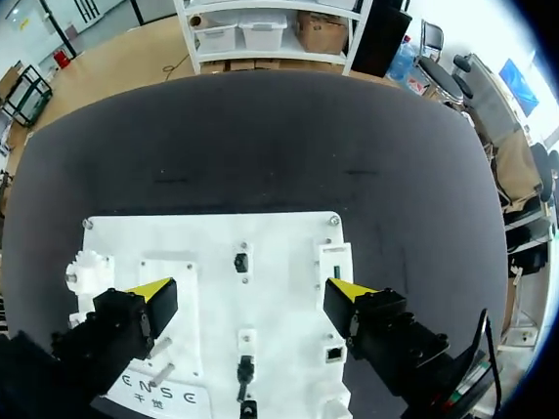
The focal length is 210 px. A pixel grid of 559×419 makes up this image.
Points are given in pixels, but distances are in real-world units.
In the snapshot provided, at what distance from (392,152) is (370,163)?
4.5 centimetres

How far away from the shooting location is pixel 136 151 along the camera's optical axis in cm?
20.8

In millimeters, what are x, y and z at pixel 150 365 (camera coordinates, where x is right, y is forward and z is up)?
(-125, 133, -161)

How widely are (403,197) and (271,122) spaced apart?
7.27 inches

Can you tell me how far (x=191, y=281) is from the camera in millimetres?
164

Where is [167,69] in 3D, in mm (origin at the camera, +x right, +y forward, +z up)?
(-794, 1101, 1045)

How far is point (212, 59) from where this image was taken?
1.024 meters

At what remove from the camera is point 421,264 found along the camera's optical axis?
0.201m

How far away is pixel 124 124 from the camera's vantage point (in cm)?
21.9

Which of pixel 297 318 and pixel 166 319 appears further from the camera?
pixel 297 318

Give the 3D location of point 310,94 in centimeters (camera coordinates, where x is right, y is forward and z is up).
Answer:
(4.6, 25.5, 16.0)

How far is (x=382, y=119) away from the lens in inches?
10.05

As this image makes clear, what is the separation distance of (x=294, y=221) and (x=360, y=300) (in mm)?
121

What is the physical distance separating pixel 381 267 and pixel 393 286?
2.8 centimetres

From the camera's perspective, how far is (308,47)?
1027 millimetres

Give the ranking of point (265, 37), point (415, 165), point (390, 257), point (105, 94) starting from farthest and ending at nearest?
point (105, 94)
point (265, 37)
point (415, 165)
point (390, 257)

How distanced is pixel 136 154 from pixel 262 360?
0.272m

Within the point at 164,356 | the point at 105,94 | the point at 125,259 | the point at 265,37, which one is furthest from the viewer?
the point at 105,94

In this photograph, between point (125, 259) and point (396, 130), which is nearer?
point (125, 259)

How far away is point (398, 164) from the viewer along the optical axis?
0.770 ft

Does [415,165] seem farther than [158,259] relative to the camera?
Yes

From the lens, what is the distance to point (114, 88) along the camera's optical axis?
40.87 inches

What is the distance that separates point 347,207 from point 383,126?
0.475 feet
